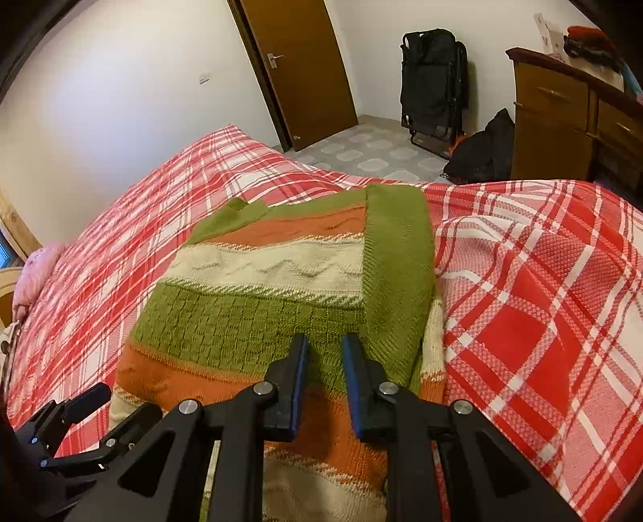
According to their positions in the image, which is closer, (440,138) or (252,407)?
(252,407)

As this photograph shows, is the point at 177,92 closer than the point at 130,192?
No

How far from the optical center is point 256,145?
55.9 cm

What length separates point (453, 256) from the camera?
6.81 inches

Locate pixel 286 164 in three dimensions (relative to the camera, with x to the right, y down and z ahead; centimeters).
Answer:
(-6.5, -19.5, 39.6)

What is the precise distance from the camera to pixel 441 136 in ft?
4.26

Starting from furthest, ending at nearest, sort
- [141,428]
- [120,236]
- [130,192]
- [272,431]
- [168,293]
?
[130,192] > [120,236] > [168,293] > [141,428] > [272,431]

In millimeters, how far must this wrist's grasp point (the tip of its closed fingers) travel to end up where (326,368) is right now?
22

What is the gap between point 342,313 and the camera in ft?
0.38

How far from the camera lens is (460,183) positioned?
3.743ft

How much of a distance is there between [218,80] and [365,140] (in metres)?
1.44

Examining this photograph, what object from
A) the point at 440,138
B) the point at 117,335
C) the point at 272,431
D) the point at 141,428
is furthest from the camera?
the point at 440,138

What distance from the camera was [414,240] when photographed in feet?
0.41

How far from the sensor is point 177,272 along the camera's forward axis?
0.17 m

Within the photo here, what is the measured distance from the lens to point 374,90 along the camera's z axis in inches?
72.15

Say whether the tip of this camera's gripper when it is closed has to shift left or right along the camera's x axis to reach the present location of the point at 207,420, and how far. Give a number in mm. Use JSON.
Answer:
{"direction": "left", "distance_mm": 39}

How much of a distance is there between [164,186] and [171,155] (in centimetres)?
159.2

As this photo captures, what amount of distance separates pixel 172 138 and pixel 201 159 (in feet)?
5.24

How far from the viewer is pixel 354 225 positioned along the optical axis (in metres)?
0.15

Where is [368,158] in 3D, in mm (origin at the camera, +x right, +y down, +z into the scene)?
(329, -870, 1659)

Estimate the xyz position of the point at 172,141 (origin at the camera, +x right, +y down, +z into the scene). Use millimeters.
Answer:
(-1310, -1161, 1597)

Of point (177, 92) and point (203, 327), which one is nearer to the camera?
point (203, 327)

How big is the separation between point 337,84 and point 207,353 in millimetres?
2639

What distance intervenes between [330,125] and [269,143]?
0.64 m

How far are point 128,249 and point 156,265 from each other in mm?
190

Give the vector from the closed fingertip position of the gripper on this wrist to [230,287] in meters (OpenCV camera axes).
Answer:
(-0.061, -0.029, 0.021)

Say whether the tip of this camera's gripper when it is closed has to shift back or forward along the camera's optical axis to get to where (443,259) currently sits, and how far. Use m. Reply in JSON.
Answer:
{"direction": "forward", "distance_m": 0.054}
